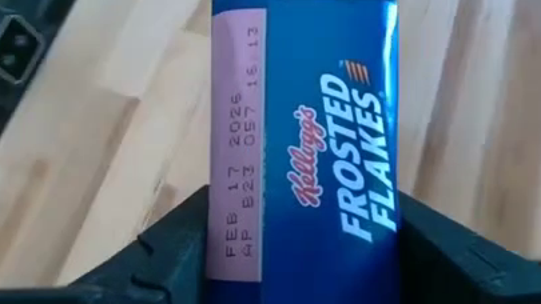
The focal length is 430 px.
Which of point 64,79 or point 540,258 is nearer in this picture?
point 540,258

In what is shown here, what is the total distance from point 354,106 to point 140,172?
27.0 cm

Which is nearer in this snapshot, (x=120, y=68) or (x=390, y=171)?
(x=390, y=171)

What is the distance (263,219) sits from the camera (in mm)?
82

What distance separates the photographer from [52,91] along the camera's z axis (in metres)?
0.346

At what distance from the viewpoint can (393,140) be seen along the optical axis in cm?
8.6

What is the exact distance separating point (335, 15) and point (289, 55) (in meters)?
0.013

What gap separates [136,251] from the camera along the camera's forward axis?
0.228 ft

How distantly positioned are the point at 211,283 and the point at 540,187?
12.61 inches

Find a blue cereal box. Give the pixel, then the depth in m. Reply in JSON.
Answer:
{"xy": [303, 156], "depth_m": 0.084}

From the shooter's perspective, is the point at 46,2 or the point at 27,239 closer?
the point at 27,239

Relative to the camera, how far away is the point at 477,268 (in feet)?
0.217

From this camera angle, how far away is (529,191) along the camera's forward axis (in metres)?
0.324

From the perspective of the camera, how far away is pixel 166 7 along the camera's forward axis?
36.6cm

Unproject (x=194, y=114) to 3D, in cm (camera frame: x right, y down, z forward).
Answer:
(-6.1, -3.0, 34.1)

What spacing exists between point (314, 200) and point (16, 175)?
0.318 meters

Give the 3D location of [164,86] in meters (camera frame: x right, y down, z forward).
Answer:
(-0.086, -0.054, 0.347)

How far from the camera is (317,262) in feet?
0.265
